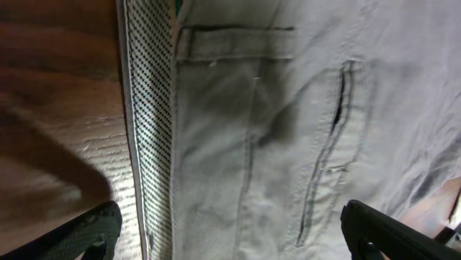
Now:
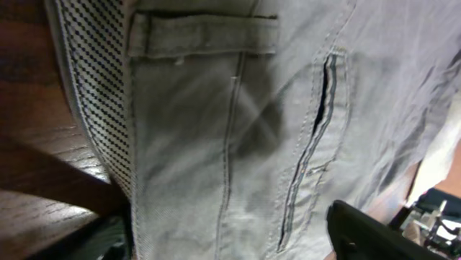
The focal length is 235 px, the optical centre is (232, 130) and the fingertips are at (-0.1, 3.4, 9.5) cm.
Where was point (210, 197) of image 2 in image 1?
[233, 179]
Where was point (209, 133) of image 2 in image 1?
[234, 124]
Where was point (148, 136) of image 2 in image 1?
[186, 122]
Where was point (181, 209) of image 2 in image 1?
[208, 186]
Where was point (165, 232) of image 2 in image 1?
[194, 203]
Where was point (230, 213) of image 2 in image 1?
[250, 196]
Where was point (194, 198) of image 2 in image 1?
[220, 178]
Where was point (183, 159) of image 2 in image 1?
[212, 143]
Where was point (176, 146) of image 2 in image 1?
[207, 132]
